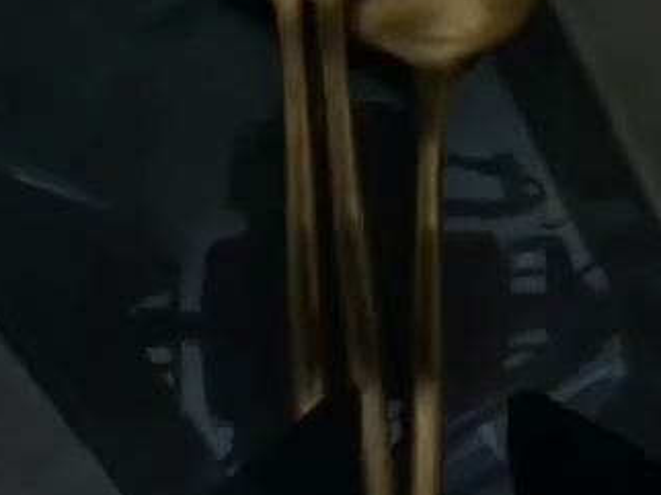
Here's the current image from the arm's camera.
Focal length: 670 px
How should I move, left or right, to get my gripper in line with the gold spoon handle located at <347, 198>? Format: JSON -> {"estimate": "left"}
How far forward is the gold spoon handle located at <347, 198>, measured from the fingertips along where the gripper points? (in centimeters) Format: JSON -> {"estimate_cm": 1.5}
